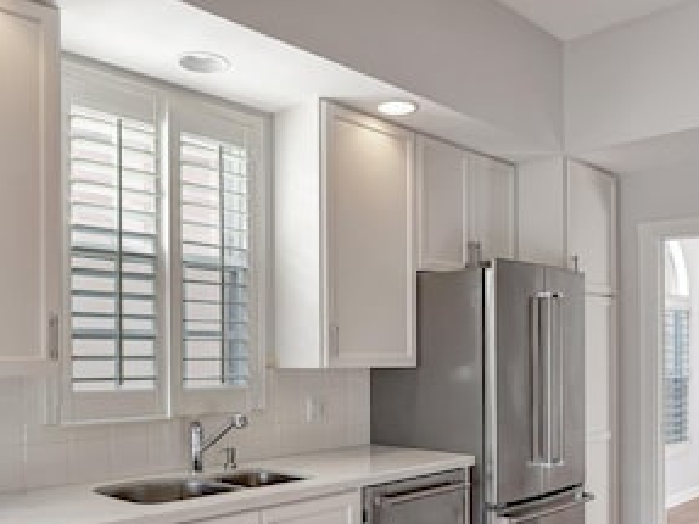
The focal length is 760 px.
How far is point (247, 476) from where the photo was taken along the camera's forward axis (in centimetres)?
288

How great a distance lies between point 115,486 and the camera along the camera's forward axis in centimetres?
260

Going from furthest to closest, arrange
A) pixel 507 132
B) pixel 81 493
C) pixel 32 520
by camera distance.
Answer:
pixel 507 132 > pixel 81 493 > pixel 32 520

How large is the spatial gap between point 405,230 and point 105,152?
134 centimetres

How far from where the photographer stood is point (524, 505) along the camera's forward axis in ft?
10.9

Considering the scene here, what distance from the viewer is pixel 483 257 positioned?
157 inches

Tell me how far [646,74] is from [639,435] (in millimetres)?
1935

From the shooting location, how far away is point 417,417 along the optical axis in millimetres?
3496

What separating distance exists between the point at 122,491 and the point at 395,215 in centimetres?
165

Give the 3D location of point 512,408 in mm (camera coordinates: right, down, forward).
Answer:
(720, 647, 3252)

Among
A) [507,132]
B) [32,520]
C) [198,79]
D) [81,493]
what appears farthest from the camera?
[507,132]

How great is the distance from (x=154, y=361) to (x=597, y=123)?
8.08 ft

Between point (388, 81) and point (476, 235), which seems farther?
point (476, 235)

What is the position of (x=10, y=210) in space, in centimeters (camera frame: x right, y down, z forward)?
(-96, -13, 223)

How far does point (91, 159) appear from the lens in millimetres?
2729

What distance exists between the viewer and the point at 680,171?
425 cm

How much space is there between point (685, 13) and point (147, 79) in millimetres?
2427

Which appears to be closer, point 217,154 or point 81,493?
point 81,493

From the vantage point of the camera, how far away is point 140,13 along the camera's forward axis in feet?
8.08

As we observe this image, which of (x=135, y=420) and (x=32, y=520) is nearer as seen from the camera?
(x=32, y=520)

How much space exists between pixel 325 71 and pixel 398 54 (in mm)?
337

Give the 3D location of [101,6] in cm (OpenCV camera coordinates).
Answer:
(-74, -75, 241)

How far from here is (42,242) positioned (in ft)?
7.51
